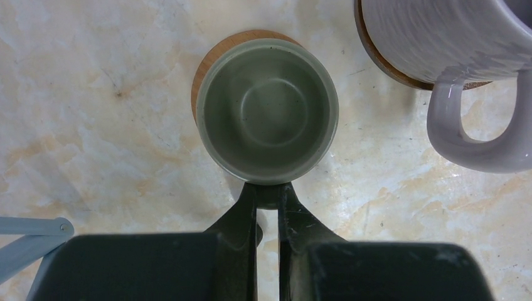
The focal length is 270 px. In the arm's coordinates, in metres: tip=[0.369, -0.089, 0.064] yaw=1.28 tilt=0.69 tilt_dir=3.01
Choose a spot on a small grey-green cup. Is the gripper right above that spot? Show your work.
Small grey-green cup: at (266, 105)
Spot straight below the gripper: (270, 185)
Gap right in the image ≈ -0.002 m
Gap up in the image ≈ 0.044 m
Image right, in the arm's axes = (cos(yaw), sin(yaw)) = (cos(1.28), sin(1.28)) = (0.287, 0.958)
Image up, in the arm's axes = (-sin(yaw), cos(yaw)) = (-0.958, 0.287)
Move = gap right × image right + gap up × image up = -0.002 × (0.287, 0.958) + 0.044 × (-0.958, 0.287) = (-0.043, 0.011) m
Target = tip + move = (0.369, -0.089) + (-0.043, 0.011) = (0.326, -0.078) m
Distance to move = √((-0.043)² + 0.011²) = 0.044 m
Lined up (within 0.02 m)? 0.044 ≥ 0.02, so no
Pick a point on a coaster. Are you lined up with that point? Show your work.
Coaster: at (384, 66)
Spot straight below the gripper: (270, 185)
Gap right in the image ≈ 0.065 m
Gap up in the image ≈ 0.066 m
Image right, in the arm's axes = (cos(yaw), sin(yaw)) = (cos(1.28), sin(1.28)) = (0.287, 0.958)
Image up, in the arm's axes = (-sin(yaw), cos(yaw)) = (-0.958, 0.287)
Move = gap right × image right + gap up × image up = 0.065 × (0.287, 0.958) + 0.066 × (-0.958, 0.287) = (-0.045, 0.081) m
Target = tip + move = (0.369, -0.089) + (-0.045, 0.081) = (0.324, -0.008) m
Distance to move = √((-0.045)² + 0.081²) = 0.093 m
Lined up (within 0.02 m)? 0.093 ≥ 0.02, so no
